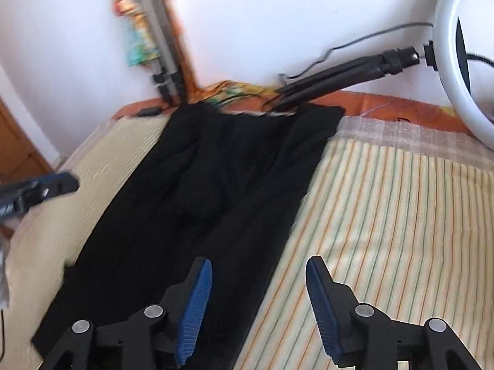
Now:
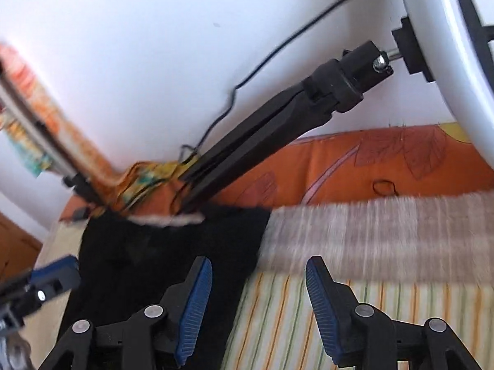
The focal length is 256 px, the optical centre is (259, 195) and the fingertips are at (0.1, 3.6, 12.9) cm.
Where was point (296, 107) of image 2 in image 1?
[371, 65]
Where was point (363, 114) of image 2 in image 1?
[396, 88]
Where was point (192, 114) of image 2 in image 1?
[298, 55]
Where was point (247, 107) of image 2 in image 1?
[334, 62]
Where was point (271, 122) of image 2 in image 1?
[354, 69]
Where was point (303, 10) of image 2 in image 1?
[384, 22]
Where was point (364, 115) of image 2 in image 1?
[396, 89]
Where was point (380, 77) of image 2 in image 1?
[413, 62]
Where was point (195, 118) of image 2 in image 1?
[298, 59]
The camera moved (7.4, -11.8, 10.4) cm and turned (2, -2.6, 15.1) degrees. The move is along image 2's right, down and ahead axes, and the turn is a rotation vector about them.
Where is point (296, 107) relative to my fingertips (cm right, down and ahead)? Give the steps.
Match in image 1: (371, 65)
Lens distortion: too large to triangulate
Depth by eye ≈ 13.8 cm
Right of the camera ≈ 2.1 cm
Down from the camera ≈ -5.0 cm
Offset = (right, down, depth) - fingertips = (2.1, -5.0, 13.8) - (0.1, 3.6, 12.9) = (2.0, -8.6, 0.9) cm
Would closing now pinch that exact spot? no
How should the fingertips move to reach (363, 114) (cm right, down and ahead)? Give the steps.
Match in image 1: (396, 88)
Lens distortion: too large to triangulate
Depth by eye ≈ 17.9 cm
Right of the camera ≈ 8.1 cm
Down from the camera ≈ -6.3 cm
Offset = (right, down, depth) - fingertips = (8.1, -6.3, 17.9) - (0.1, 3.6, 12.9) = (8.0, -9.9, 5.0) cm
Would closing now pinch that exact spot? no
